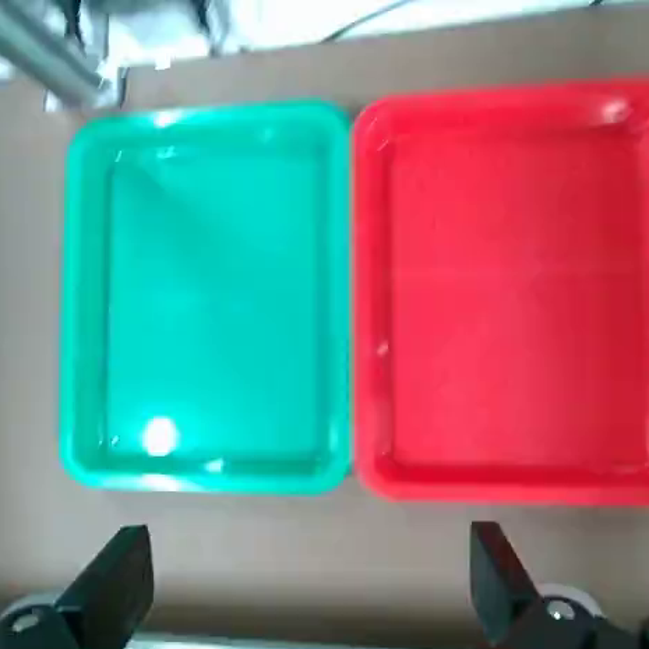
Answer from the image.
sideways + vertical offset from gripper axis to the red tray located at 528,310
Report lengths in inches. right 6.3, up 1.7
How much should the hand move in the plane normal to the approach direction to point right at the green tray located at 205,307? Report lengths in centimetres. left 12.0, up 4.2
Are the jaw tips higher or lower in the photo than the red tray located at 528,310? lower
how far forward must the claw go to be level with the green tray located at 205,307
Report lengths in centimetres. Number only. 34.4
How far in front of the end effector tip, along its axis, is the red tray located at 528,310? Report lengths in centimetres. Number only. 30.3
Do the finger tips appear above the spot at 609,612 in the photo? yes
